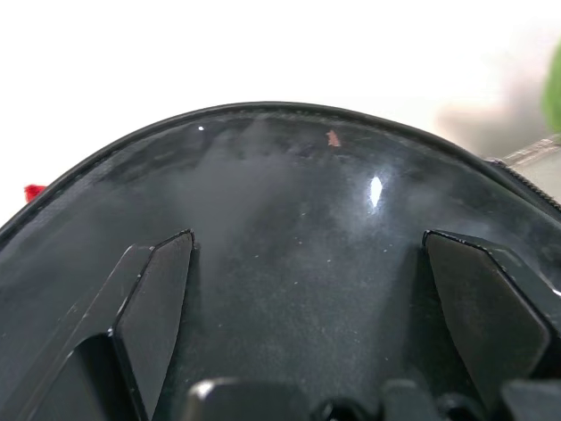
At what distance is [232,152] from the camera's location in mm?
138

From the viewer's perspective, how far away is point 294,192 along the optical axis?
125mm

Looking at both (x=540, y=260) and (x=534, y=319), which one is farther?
(x=540, y=260)

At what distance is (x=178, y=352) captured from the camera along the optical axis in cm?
9.2

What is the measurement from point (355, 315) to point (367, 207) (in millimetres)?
38

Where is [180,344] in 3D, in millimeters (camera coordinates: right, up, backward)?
(-27, -36, -94)

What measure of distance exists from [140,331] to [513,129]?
0.595 feet

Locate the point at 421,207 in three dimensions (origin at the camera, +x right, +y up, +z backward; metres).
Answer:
(0.047, 0.001, -0.116)

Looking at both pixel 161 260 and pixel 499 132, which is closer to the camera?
pixel 161 260

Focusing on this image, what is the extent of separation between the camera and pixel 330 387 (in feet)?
0.284

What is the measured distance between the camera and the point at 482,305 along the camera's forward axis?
0.247ft

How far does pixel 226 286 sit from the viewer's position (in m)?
0.104

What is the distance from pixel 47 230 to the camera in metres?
0.125

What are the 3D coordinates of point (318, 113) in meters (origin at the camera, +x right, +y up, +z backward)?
(0.016, 0.039, -0.142)

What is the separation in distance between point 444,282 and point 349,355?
0.032 metres

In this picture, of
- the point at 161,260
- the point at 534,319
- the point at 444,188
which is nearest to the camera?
the point at 534,319

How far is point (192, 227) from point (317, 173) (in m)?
0.048

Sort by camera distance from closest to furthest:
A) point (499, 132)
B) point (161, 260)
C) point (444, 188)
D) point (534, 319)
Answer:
point (534, 319)
point (161, 260)
point (444, 188)
point (499, 132)

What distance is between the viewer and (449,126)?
17.4 centimetres

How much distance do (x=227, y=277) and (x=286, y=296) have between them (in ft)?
0.061

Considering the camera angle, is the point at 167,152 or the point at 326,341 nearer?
the point at 326,341

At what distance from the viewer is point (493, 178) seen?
0.114m

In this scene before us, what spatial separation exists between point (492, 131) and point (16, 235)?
20.7 cm
